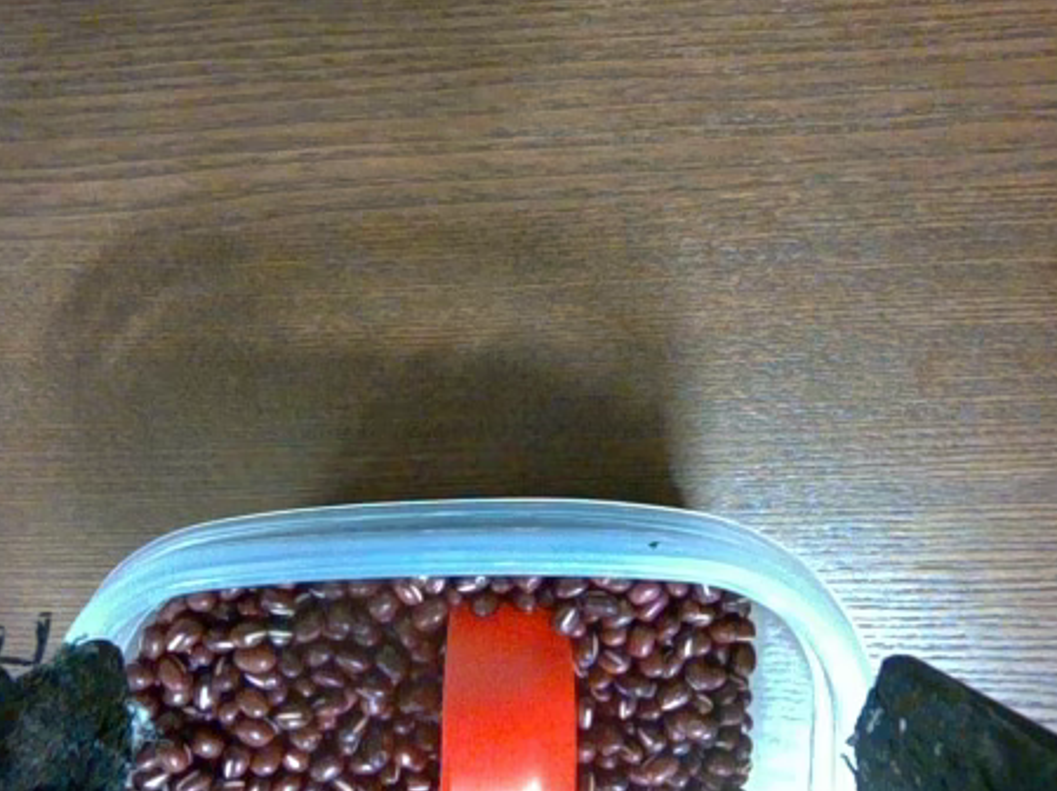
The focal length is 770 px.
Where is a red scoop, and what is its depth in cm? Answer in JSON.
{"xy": [509, 672], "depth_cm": 16.2}
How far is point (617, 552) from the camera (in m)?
0.14
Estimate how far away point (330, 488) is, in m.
0.22
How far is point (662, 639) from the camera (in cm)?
17.3
